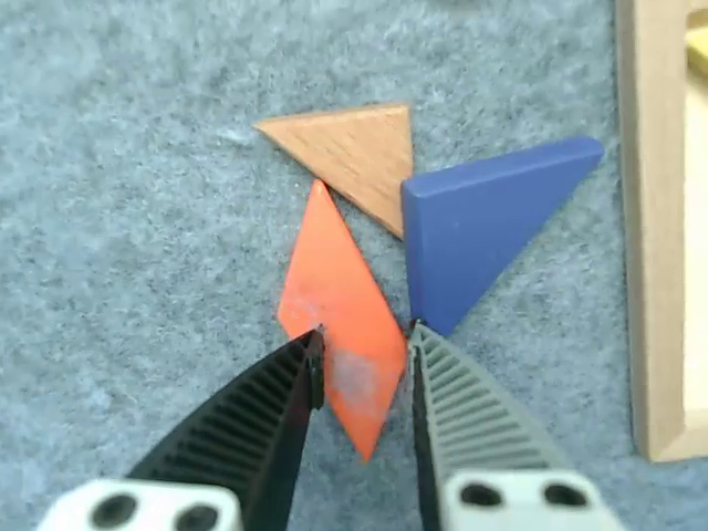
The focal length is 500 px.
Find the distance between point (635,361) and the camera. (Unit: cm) 13.1 cm
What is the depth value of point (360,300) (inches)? 4.9 in
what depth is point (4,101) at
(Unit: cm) 11.5 cm
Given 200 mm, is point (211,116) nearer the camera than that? Yes
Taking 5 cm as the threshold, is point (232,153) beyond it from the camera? Yes
